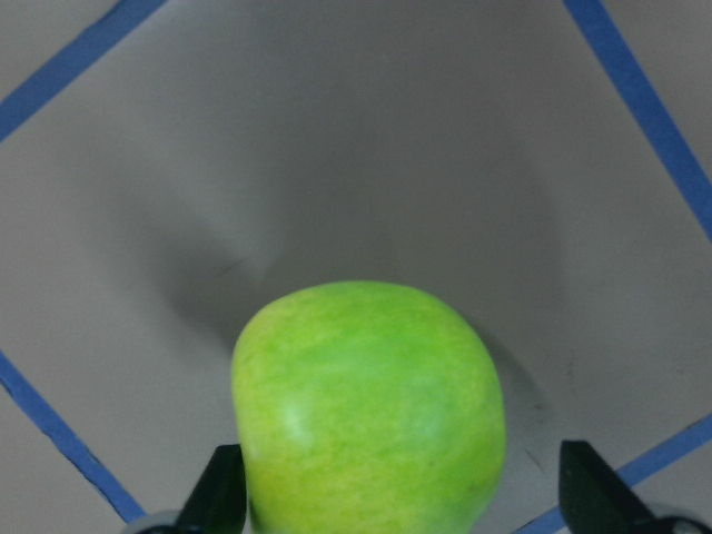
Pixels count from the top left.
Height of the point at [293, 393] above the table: 6.8 centimeters.
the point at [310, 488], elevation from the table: 7.5 centimeters.
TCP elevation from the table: 2.9 centimeters.
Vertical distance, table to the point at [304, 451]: 7.4 centimeters.
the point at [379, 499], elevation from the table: 7.7 centimeters.
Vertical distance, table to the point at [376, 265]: 0.0 centimeters.
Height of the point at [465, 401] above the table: 6.3 centimeters.
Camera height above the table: 17.4 centimeters.
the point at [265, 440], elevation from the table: 6.9 centimeters.
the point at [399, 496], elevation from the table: 7.6 centimeters.
